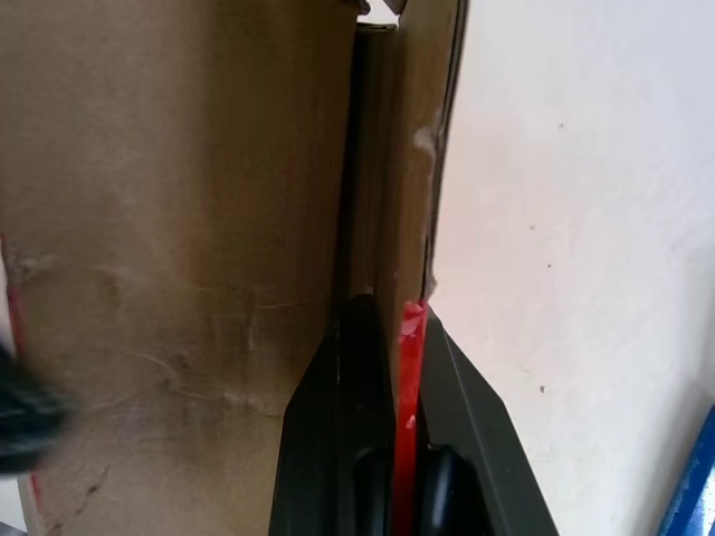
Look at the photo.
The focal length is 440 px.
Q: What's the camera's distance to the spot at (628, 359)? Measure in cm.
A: 16.1cm
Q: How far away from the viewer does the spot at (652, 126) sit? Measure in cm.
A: 15.4cm
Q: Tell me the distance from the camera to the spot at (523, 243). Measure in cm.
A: 16.3cm
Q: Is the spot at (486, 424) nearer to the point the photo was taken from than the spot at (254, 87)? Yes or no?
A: yes
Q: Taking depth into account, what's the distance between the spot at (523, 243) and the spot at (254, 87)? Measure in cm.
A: 11.6cm
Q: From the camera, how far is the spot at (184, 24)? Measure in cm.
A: 8.1cm
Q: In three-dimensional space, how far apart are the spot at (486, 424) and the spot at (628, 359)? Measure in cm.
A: 12.8cm
